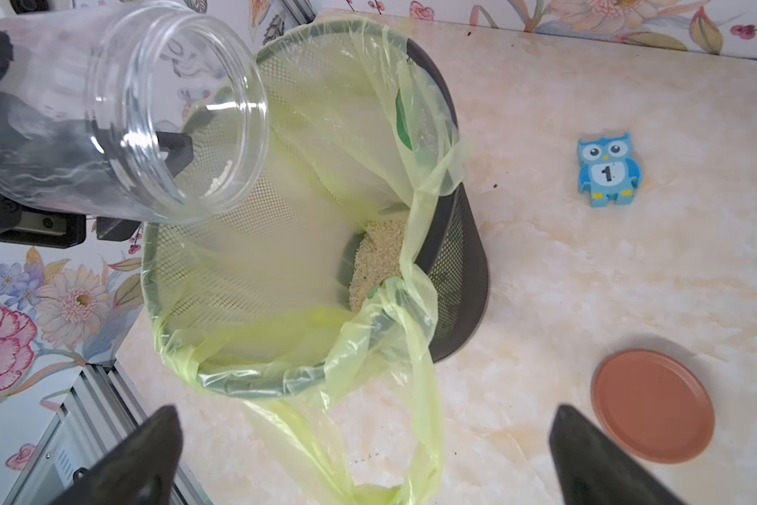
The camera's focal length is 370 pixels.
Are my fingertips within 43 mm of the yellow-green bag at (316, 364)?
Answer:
nope
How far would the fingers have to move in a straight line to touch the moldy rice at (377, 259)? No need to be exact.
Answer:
0.35 m away.
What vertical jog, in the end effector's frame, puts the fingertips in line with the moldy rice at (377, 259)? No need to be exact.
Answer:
The up/down move of the end effector in its own frame that lines it up with the moldy rice at (377, 259) is 0.15 m down.
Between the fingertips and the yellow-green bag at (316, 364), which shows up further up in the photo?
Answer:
In the photo, the yellow-green bag at (316, 364) appears further up.
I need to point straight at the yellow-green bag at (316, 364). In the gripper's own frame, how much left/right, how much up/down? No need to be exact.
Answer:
Go 0.02 m to the left and 0.05 m down.
